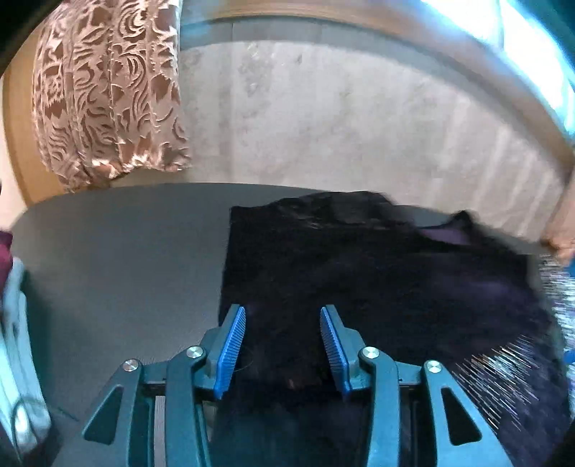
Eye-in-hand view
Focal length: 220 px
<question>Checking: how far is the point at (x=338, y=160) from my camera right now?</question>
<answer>441 millimetres</answer>
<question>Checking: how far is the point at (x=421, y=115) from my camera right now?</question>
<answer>351 millimetres</answer>
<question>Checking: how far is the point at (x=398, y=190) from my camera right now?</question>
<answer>479 millimetres</answer>
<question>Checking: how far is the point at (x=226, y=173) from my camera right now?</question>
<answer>459 millimetres</answer>
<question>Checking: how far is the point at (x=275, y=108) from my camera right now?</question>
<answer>365 millimetres</answer>
